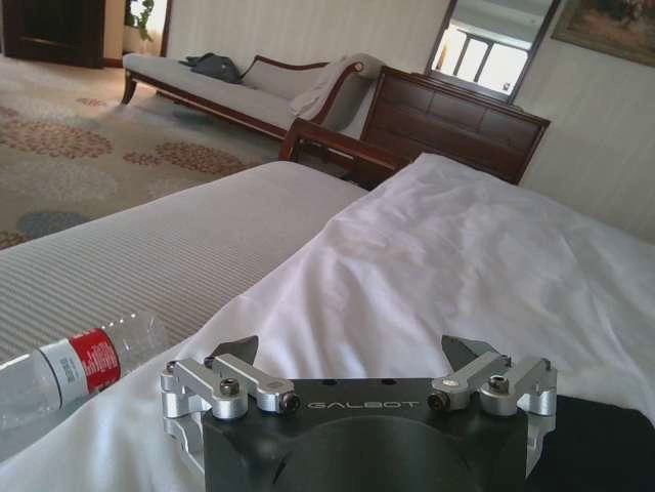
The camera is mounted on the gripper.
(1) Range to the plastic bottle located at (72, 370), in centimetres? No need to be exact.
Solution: 38 centimetres.
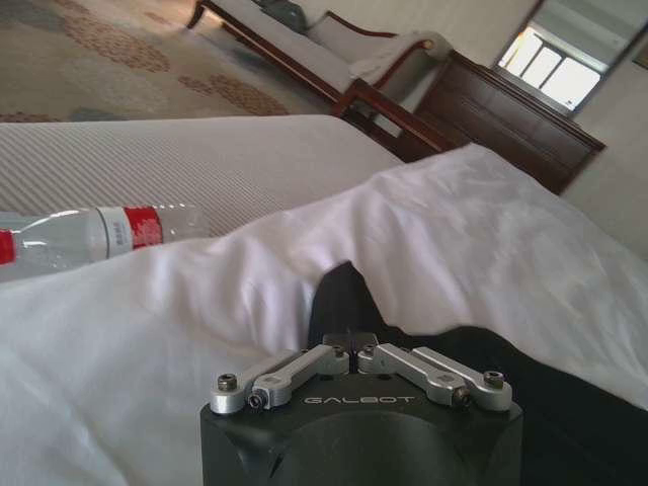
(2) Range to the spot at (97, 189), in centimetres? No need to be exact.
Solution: 52 centimetres.
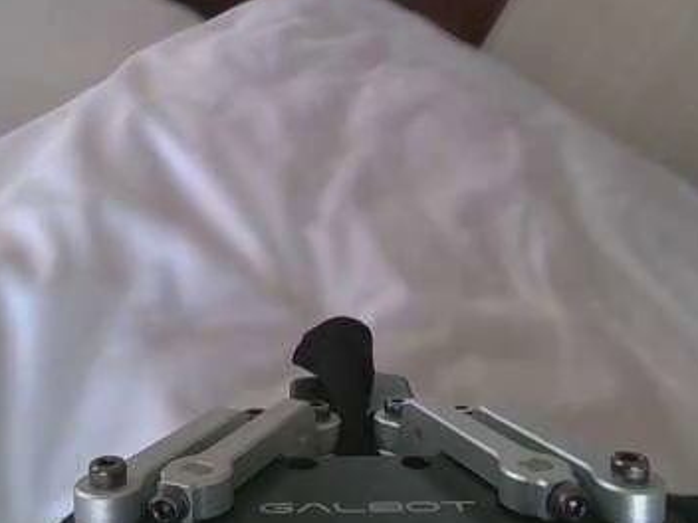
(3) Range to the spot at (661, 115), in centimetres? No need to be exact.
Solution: 351 centimetres.
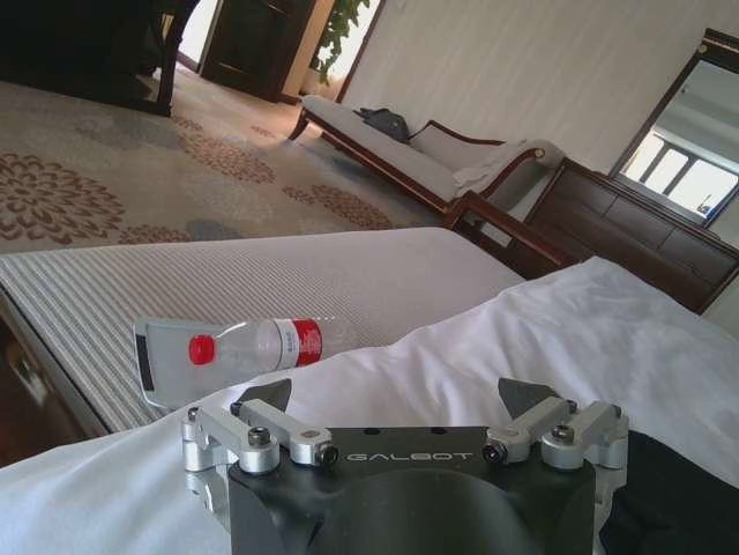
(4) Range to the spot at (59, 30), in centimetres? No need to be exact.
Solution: 220 centimetres.
